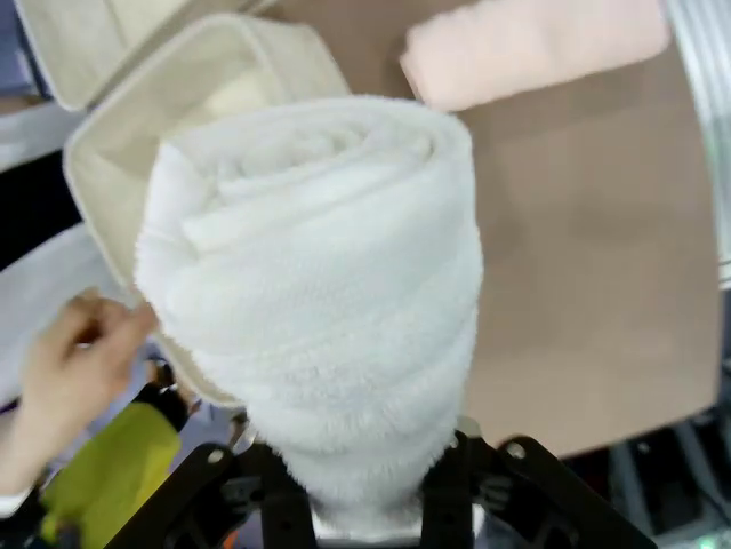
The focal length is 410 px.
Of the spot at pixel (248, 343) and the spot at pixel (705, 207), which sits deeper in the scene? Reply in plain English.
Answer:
I'd go with the spot at pixel (705, 207).
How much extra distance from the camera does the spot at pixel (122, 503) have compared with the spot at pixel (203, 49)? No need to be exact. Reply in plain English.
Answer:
Roughly 893 millimetres.
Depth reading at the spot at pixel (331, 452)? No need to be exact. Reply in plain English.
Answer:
Roughly 84 millimetres from the viewpoint.
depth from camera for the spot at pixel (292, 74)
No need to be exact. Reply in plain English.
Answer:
Close to 243 millimetres.
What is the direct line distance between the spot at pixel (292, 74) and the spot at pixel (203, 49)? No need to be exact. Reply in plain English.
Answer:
approx 77 millimetres
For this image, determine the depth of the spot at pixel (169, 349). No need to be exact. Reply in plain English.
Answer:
About 342 millimetres from the camera.
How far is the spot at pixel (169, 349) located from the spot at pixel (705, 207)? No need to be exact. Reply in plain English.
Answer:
The distance is about 530 millimetres.
